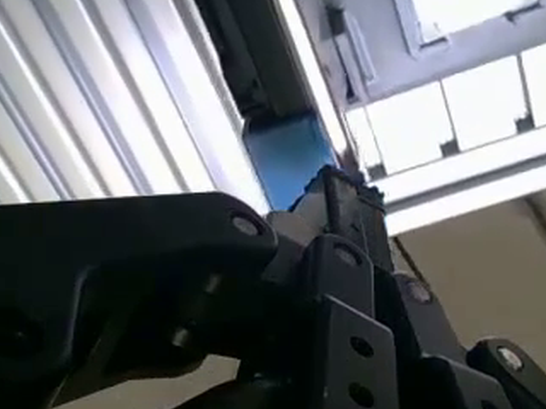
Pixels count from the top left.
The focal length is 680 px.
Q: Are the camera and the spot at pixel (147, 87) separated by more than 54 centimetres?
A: no
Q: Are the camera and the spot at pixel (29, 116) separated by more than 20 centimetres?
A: yes
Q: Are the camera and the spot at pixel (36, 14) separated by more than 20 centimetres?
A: yes
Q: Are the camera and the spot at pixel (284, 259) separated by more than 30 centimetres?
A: no
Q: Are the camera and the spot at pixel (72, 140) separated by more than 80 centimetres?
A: no
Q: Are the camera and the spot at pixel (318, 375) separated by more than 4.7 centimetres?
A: yes
